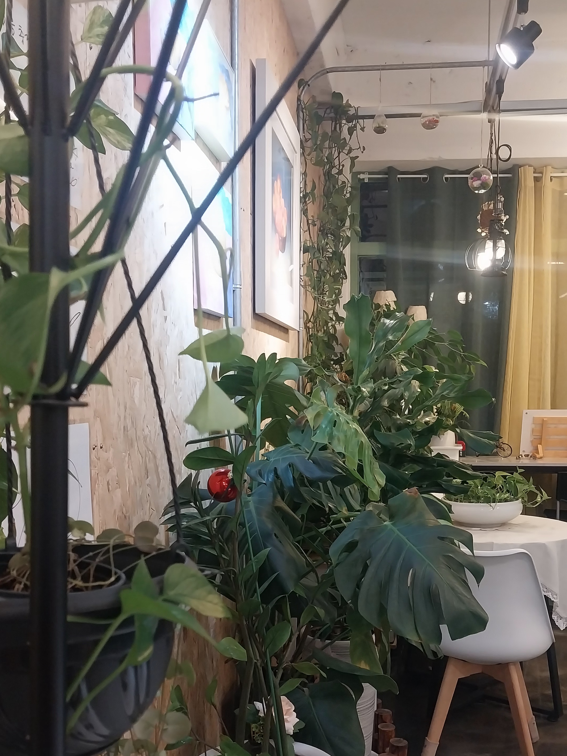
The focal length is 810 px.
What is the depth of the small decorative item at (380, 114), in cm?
343.9
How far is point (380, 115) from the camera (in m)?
3.406
